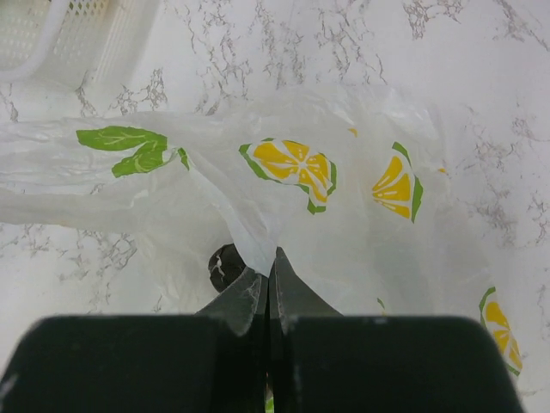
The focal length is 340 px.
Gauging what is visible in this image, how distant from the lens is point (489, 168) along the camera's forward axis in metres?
0.36

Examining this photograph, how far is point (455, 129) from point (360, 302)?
0.728ft

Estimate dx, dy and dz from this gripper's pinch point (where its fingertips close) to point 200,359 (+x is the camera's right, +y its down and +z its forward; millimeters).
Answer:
(-5, -6, -117)

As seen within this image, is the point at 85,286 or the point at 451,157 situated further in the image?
the point at 85,286

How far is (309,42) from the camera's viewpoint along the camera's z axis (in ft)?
1.32

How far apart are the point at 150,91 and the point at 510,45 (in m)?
0.43

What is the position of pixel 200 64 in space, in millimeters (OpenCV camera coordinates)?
(-90, -176, 414)

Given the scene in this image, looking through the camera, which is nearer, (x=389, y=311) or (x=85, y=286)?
(x=389, y=311)

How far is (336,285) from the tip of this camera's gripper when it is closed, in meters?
0.17

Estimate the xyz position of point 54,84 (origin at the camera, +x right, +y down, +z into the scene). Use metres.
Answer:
(-0.269, -0.151, 0.409)

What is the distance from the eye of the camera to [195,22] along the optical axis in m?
0.42

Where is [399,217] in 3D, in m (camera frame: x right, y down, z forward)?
(0.129, 0.010, 0.345)

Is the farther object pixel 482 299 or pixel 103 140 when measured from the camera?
pixel 482 299

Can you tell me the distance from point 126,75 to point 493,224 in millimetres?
464

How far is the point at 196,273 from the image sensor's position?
360 millimetres

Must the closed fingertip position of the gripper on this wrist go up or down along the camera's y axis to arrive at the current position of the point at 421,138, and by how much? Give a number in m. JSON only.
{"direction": "up", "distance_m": 0.096}

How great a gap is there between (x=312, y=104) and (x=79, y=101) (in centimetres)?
29.5

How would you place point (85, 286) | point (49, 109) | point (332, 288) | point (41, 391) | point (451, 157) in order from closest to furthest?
point (41, 391) → point (332, 288) → point (451, 157) → point (85, 286) → point (49, 109)

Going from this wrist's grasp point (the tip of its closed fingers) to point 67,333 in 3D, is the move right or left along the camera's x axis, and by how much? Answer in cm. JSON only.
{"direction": "left", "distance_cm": 1.9}

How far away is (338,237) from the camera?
1.052 feet

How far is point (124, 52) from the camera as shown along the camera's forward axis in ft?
1.40

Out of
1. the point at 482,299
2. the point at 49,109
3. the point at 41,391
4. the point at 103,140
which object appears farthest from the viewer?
the point at 49,109

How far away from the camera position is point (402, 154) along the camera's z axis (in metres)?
0.36

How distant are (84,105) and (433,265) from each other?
0.45m

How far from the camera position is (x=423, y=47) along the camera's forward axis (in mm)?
387

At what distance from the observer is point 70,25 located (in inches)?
14.58

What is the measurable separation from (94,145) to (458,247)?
0.34 m
